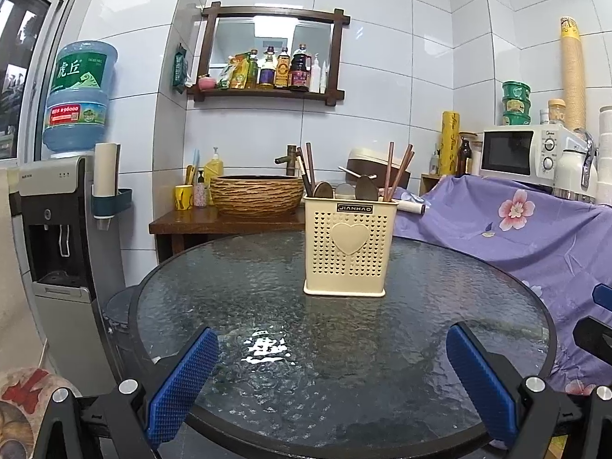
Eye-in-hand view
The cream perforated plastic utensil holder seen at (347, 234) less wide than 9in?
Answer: yes
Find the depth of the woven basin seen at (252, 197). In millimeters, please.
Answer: Looks like 964mm.
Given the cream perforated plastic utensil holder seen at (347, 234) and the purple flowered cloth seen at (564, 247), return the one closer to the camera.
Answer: The cream perforated plastic utensil holder is closer.
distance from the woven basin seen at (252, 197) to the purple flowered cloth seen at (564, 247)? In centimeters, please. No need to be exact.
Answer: Straight line: 104cm.
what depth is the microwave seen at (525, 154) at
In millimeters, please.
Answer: It's roughly 917mm from the lens.
